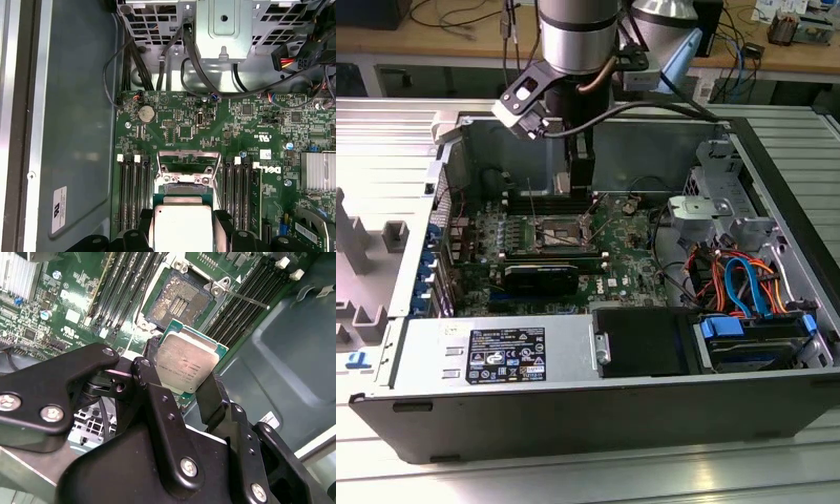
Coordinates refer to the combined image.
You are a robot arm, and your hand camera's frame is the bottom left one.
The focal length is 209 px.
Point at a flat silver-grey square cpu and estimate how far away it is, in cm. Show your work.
Position in the image: (187, 363)
Endpoints: (158, 346), (209, 374)
Size in pixels = sqrt((209 - 158)^2 + (374 - 346)^2) = 58 px
Actual size ≈ 4.3 cm
Depth = focal length * actual size / size in pixels = 209 * 4.3 / 58 = 15.5 cm
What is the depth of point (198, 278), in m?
0.21
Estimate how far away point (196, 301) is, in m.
0.22
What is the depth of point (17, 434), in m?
0.06
